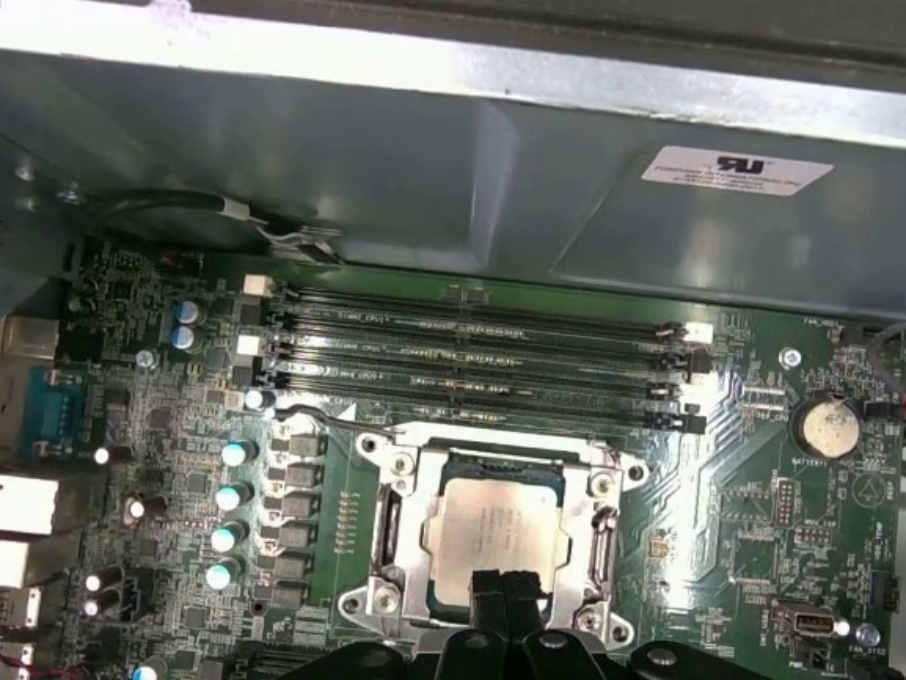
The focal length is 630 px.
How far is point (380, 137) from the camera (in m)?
0.12
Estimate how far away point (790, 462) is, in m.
0.22
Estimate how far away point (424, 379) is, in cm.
22.0
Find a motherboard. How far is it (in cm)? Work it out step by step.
Position in the image: (302, 446)
Edge pixels: (60, 484), (897, 511)
Span in pixels = sqrt((897 - 60)^2 + (511 - 484)^2) = 837 px
Actual span: about 28.3 cm
Depth = focal length * actual span / span in pixels = 630 * 28.3 / 837 = 21.3 cm
